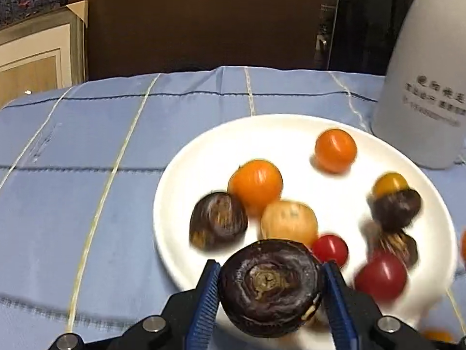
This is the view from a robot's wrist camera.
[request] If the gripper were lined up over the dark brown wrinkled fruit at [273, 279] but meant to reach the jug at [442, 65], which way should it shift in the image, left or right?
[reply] right
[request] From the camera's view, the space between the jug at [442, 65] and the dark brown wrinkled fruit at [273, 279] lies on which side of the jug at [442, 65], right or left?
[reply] left
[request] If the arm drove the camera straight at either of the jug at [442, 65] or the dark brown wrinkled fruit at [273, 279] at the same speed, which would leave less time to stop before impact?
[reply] the dark brown wrinkled fruit
